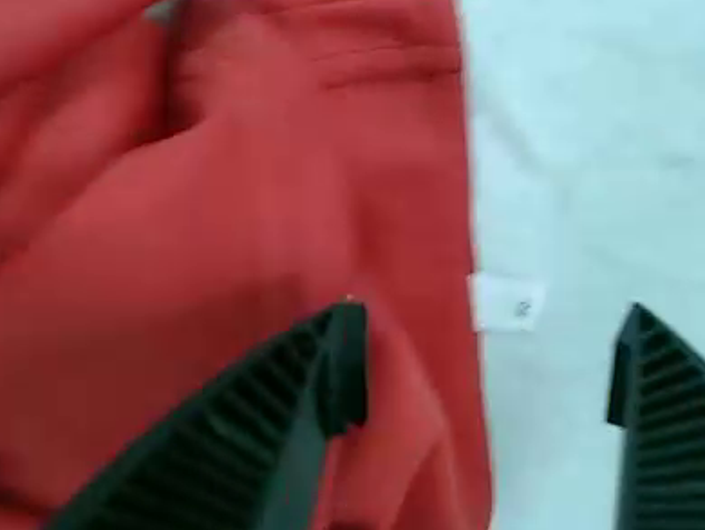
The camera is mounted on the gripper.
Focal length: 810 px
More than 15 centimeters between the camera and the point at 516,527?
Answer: yes
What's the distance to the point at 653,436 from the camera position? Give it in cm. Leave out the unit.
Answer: 9.8
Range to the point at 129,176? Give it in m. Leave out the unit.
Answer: 0.143
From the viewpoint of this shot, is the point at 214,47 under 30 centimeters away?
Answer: yes
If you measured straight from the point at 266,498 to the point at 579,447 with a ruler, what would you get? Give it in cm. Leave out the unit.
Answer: 13.9
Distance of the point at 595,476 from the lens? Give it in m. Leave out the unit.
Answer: 0.217
